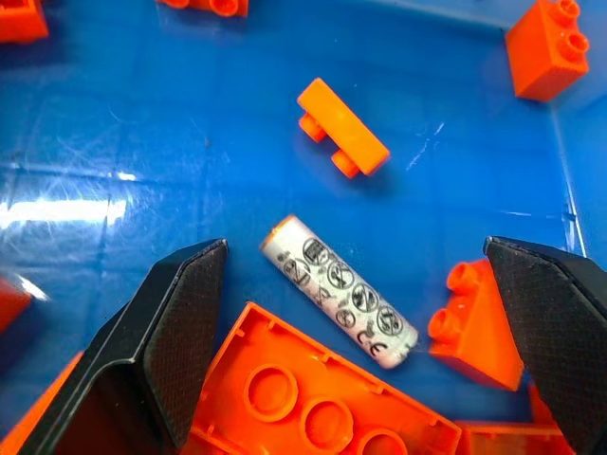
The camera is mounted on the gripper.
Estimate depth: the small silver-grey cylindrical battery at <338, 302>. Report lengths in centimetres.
The depth is 10.1 centimetres.
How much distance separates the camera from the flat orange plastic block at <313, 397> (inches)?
Approximately 3.7 inches.
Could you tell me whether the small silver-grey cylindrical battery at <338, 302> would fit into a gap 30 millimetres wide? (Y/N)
Y
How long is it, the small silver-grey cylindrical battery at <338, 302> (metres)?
Around 0.050 metres, longest side.
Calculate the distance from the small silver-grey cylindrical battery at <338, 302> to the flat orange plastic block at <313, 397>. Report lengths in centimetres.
2.5 centimetres
